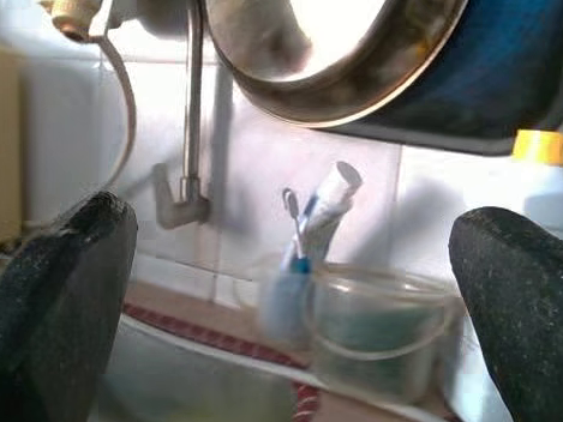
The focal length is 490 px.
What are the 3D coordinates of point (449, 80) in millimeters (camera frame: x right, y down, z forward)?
(135, -105, 390)

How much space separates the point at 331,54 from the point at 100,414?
46.5cm

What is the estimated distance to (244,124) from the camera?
0.526 meters

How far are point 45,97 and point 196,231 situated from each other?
29.7cm

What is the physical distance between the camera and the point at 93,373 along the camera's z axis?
7.7cm

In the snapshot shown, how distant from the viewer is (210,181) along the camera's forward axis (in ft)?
1.815

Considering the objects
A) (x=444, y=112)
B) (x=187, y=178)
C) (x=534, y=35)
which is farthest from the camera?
(x=187, y=178)

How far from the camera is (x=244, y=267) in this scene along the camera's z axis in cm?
55.2

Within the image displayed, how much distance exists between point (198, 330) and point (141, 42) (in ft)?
1.131

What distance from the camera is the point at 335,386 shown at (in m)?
0.396

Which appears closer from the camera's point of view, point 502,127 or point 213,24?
point 502,127

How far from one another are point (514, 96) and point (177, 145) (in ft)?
1.171

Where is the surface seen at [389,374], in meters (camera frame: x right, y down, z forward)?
(0.083, 0.126, 0.378)

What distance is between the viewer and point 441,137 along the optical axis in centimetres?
42.4

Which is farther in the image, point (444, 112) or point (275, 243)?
point (275, 243)

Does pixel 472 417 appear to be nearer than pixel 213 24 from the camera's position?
Yes

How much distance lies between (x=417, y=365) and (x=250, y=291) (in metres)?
0.221

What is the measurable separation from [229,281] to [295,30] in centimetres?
29.2

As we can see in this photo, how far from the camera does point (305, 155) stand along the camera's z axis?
1.651ft

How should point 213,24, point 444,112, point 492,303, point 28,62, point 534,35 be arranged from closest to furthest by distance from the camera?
point 492,303, point 534,35, point 444,112, point 213,24, point 28,62

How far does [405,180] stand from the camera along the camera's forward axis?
1.536 ft

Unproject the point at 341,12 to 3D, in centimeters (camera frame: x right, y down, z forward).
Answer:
(4.7, -15.8, 37.7)

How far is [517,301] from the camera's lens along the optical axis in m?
0.081
